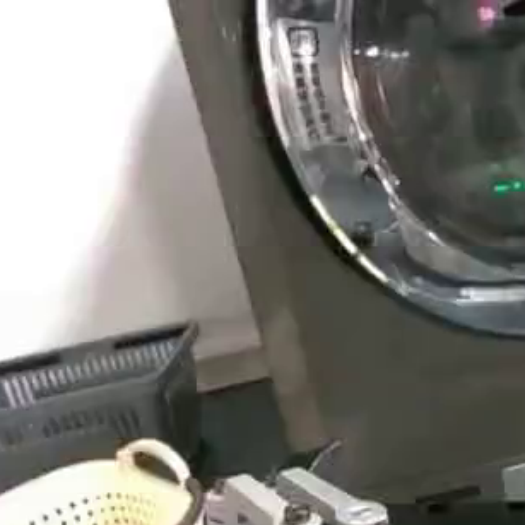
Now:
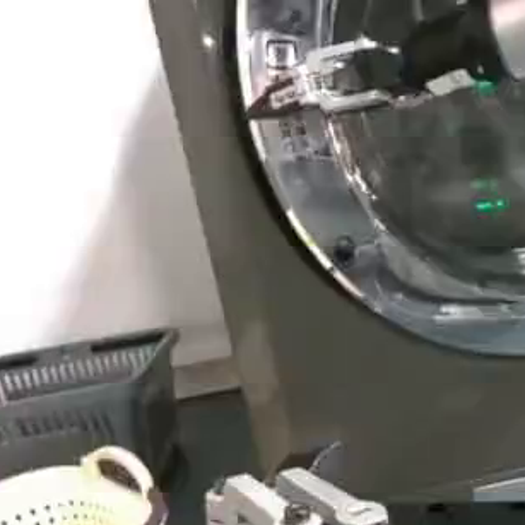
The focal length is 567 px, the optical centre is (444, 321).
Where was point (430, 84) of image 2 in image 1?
moved
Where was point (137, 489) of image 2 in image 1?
[174, 480]
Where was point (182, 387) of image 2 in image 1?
[205, 380]
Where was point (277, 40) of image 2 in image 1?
[298, 27]
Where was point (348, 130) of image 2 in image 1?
[368, 116]
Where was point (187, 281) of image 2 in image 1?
[203, 276]
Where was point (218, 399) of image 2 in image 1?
[244, 390]
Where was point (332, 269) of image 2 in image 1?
[357, 254]
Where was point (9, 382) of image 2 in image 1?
[36, 381]
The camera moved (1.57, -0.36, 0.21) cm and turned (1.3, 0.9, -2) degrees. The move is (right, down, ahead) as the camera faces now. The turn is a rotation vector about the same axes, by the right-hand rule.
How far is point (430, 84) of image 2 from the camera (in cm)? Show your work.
Same point in image 1: it moved, so can't triangulate
Depth ≈ 37.3 cm
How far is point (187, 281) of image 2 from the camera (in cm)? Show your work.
Same point in image 1: (203, 276)
Lens distortion: small
Without the rotation = (203, 276) rotated by (-1.3, -0.9, 2) degrees = (194, 280)
Shift in x = 194 − 187 = 7 px, too small to triangulate
Depth ≈ 127.4 cm
